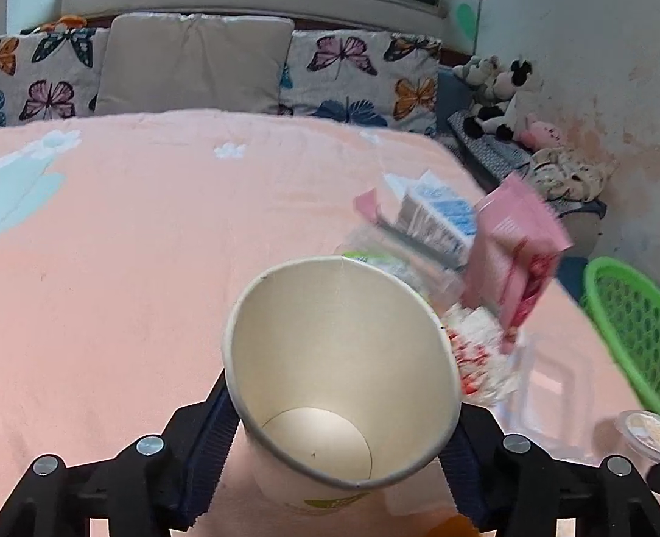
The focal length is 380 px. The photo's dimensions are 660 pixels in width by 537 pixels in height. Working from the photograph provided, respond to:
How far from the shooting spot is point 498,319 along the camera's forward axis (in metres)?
0.216

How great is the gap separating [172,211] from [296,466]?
0.287m

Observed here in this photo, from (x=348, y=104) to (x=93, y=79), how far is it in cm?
81.3

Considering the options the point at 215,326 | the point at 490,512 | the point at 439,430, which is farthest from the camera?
the point at 215,326

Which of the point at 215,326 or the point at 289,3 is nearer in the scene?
the point at 215,326

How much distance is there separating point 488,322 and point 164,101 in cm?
106.7

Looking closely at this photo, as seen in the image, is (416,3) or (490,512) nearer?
(490,512)

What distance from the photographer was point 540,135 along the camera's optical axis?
106.7 cm

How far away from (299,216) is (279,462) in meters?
0.275

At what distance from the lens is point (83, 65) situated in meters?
0.834

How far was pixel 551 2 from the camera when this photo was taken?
979 millimetres

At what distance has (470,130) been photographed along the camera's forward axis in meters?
1.265

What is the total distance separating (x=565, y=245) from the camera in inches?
6.31

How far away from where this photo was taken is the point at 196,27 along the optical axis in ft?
2.953

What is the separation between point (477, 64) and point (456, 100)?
178 mm

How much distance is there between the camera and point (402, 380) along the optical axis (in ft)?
0.397

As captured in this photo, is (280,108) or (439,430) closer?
(439,430)

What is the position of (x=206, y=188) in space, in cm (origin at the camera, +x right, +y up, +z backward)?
(-12.0, 7.9, -34.8)

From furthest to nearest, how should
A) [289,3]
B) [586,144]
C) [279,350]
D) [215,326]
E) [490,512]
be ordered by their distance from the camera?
[289,3], [586,144], [215,326], [279,350], [490,512]

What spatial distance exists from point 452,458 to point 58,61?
1.288 metres

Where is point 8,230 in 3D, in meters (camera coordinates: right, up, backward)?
(-0.295, 0.038, -0.250)

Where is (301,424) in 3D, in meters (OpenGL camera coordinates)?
(-0.012, -0.064, -0.144)

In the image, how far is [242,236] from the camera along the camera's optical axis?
30.0cm
